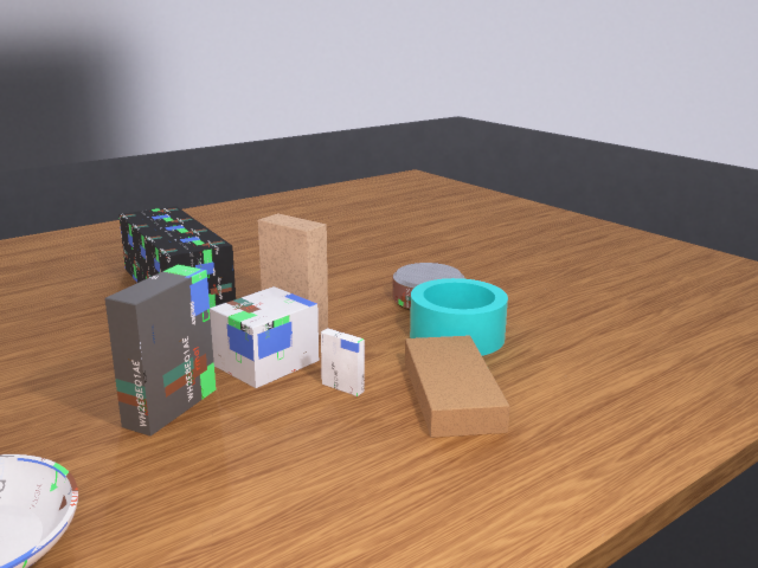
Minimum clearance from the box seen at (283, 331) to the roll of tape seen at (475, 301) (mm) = 106 mm
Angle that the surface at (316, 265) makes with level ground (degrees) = 90°
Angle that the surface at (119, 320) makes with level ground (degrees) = 90°
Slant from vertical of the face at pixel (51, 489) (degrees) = 44°
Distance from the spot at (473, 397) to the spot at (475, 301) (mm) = 212 mm
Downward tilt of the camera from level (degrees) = 21°
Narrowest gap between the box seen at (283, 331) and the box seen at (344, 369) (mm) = 37 mm
